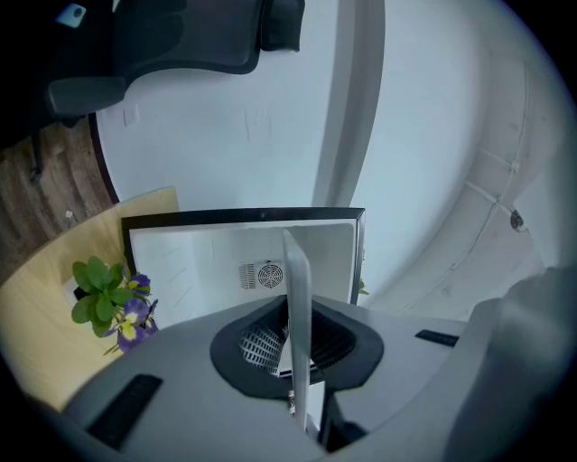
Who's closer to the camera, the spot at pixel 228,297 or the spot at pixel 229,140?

spot at pixel 228,297

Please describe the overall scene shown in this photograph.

The photograph shows a room through a wide-angle lens, with the view turned on its side and parts of a grey device filling the lower foreground. A dark-framed panel with a pale surface stands near a light wooden surface holding a plant with green leaves and purple and yellow flowers. A dark chair, wood-patterned flooring and pale walls are visible beyond.

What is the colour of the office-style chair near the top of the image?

Black.

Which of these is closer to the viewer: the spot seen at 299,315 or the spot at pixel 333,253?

spot seen at 299,315

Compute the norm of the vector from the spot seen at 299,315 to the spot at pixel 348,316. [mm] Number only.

31

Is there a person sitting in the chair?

No, no person is visible in the chair.

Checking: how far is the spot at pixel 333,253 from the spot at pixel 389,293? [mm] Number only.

2573

